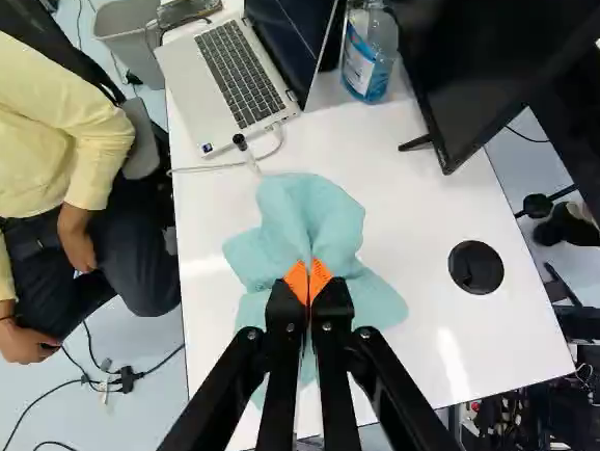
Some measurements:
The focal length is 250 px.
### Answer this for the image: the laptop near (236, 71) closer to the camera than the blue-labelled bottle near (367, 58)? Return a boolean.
false

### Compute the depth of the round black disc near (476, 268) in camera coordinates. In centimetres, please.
40.7 centimetres

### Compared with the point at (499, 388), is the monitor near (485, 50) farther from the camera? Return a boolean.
false

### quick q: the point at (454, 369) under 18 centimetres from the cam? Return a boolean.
false

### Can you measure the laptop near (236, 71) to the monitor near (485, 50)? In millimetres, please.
450 millimetres

